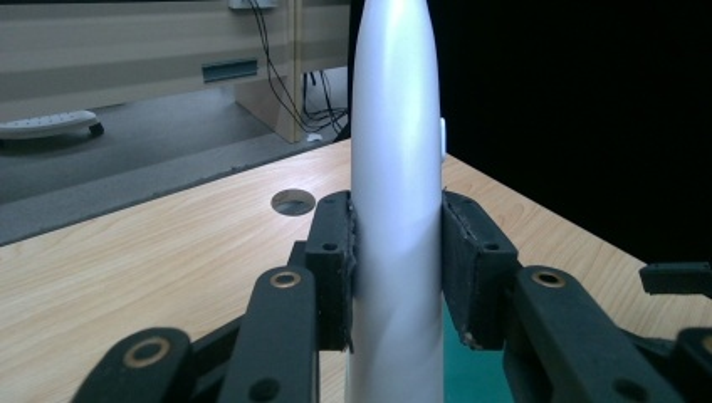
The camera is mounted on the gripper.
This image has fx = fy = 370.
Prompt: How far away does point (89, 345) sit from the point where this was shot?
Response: 25.8 cm

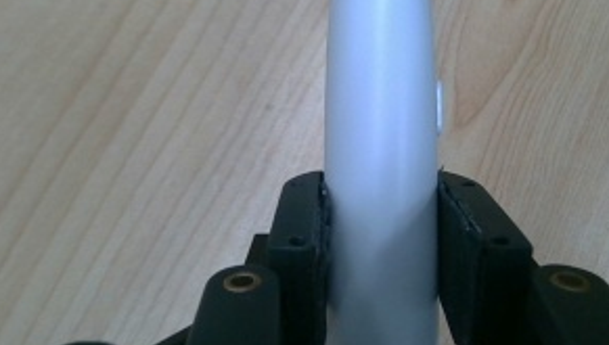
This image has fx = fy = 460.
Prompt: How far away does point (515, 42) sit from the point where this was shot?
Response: 16.8 cm

